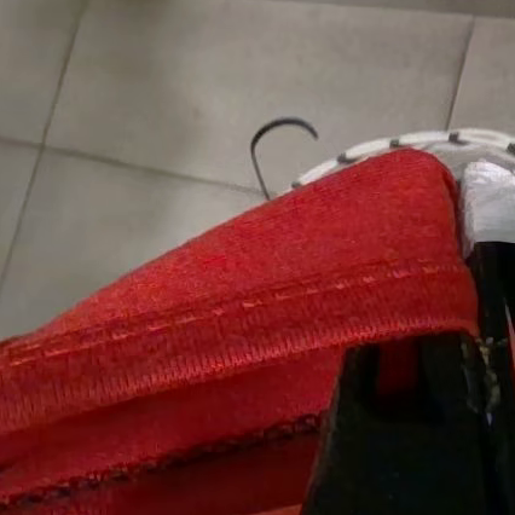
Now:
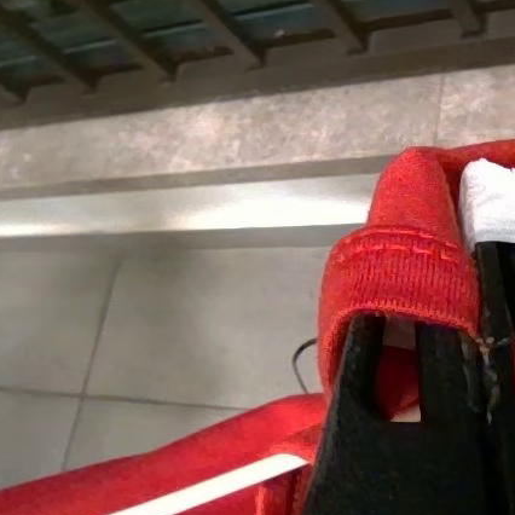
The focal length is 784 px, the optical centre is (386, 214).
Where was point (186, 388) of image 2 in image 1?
[155, 151]
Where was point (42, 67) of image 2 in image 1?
out of view
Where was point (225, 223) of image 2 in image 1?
out of view
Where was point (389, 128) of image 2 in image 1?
out of view
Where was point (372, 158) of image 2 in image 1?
out of view
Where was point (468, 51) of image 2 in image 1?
out of view
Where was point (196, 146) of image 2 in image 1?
out of view
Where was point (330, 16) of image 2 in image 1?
out of view
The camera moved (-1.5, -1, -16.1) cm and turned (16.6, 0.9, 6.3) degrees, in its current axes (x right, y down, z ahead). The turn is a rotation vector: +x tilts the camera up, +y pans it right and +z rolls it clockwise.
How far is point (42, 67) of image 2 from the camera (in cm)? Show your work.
Same point in image 1: out of view, so can't triangulate
Depth by eye ≈ 98.2 cm
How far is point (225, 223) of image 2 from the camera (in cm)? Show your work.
Same point in image 1: out of view, so can't triangulate
Depth by eye ≈ 113.2 cm
